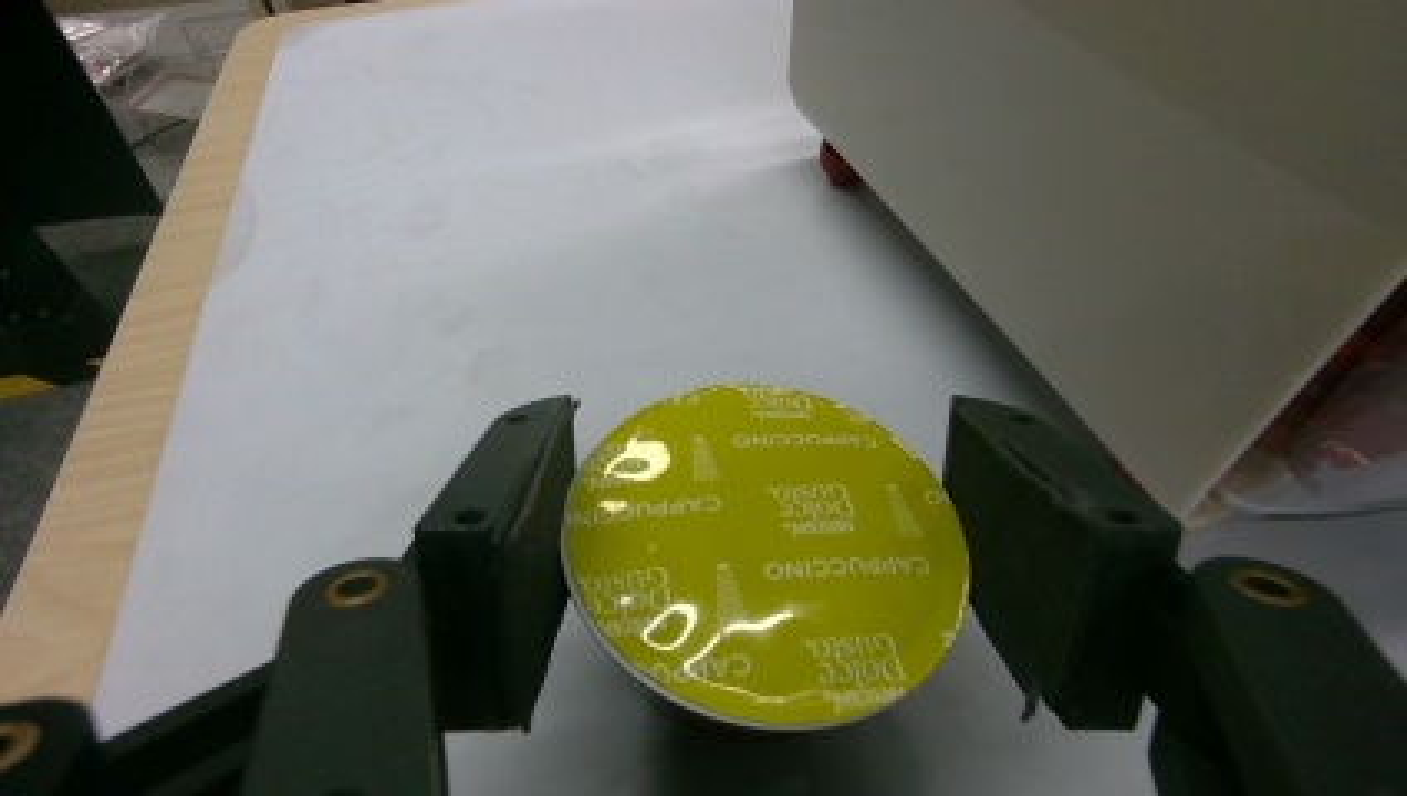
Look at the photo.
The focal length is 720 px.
* **the yellow-lidded coffee capsule at (764, 552) aperture needed:** 0.048 meters
* **the yellow-lidded coffee capsule at (764, 552) distance from viewpoint:** 0.084 meters
